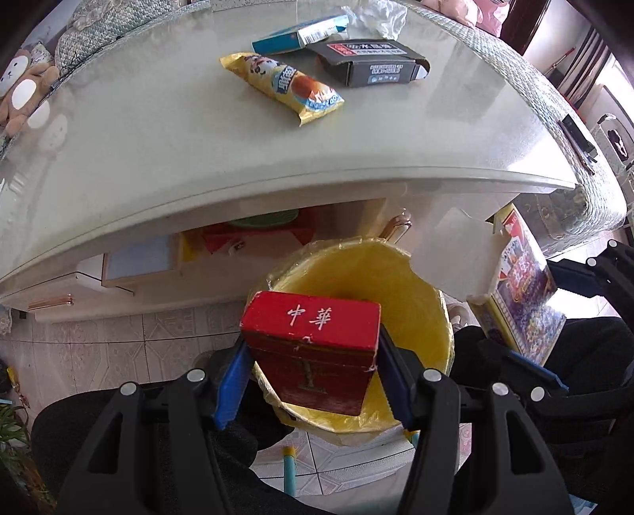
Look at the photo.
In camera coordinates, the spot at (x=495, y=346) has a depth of 94 mm.
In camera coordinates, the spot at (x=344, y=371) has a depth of 92 mm.
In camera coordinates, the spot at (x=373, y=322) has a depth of 87 mm.
